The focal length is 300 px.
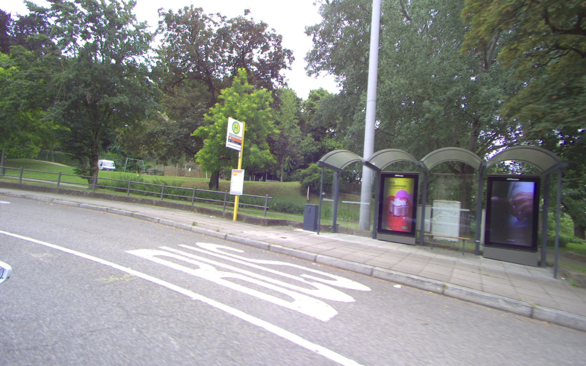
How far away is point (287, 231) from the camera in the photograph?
973cm

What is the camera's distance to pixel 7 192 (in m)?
12.1

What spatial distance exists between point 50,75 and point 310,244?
15086 mm

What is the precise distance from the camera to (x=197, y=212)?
11930mm

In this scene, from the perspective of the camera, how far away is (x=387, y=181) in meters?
9.93

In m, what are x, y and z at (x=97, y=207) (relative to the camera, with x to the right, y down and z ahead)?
(-6.73, 0.53, 10.31)

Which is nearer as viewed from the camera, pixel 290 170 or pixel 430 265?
pixel 430 265

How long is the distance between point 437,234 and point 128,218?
32.1ft

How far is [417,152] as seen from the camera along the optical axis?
1814 cm

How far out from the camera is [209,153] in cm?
1592

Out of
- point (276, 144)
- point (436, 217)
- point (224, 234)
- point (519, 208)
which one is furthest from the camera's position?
point (276, 144)

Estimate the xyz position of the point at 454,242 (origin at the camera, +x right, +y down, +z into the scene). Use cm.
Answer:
(506, 154, 949)

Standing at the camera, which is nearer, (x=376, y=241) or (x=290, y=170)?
(x=376, y=241)

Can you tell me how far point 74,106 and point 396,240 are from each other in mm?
16561

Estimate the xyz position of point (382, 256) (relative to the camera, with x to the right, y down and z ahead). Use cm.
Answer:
(203, 145, 694)

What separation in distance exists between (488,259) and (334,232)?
4.70 meters

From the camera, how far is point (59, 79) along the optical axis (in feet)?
50.6

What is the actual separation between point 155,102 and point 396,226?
14.5m

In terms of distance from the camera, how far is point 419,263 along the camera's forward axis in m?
6.57

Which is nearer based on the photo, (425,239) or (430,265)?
(430,265)

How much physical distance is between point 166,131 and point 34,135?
8082 mm

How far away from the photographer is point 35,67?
15.3 meters

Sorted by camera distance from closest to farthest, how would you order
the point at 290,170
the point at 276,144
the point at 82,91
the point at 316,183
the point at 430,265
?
the point at 430,265 < the point at 82,91 < the point at 276,144 < the point at 316,183 < the point at 290,170
